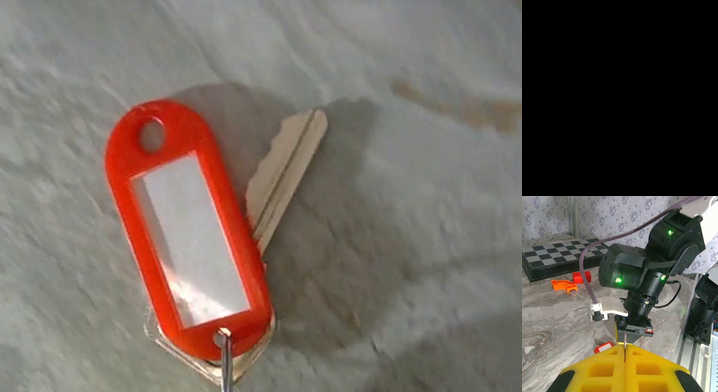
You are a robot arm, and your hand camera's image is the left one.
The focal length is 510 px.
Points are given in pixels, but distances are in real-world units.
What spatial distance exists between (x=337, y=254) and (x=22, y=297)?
0.213 ft

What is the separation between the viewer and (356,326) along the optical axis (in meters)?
0.095

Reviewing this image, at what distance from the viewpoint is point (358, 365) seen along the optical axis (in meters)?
0.096

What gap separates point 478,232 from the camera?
9.1 cm

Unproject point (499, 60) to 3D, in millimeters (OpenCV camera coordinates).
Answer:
(39, -22, 88)

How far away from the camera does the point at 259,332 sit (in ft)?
0.301

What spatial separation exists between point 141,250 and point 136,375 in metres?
0.028

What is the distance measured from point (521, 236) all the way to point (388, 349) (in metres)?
0.031

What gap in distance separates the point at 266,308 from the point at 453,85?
0.050 metres

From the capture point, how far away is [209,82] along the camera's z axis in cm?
9.3

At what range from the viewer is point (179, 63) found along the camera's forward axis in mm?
93

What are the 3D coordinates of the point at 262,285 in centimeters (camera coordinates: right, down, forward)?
(0.0, 1.6, 9.1)

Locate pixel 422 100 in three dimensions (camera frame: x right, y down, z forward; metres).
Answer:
(0.027, -0.016, 0.090)

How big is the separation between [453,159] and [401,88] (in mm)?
15

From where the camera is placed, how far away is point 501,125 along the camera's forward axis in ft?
0.293

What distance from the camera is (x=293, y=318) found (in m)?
0.096

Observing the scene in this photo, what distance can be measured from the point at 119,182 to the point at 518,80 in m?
0.071

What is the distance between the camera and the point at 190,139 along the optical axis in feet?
0.298
